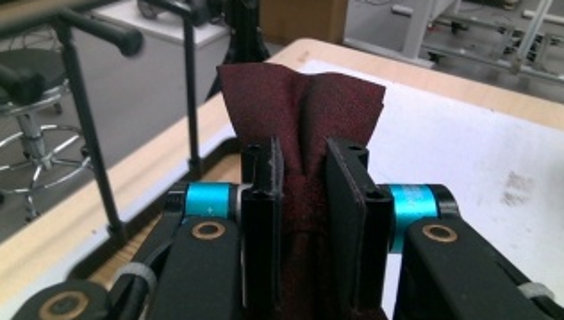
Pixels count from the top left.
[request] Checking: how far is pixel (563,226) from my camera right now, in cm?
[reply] Roughly 34.9 cm.
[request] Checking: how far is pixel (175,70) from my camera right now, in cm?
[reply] Roughly 191.9 cm.
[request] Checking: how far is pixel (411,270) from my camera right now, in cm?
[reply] Roughly 7.0 cm.
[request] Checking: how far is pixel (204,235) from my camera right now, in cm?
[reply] Roughly 6.6 cm.
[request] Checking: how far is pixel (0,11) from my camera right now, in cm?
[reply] Roughly 211.1 cm.
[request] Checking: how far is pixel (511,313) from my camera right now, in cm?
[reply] Roughly 5.3 cm.
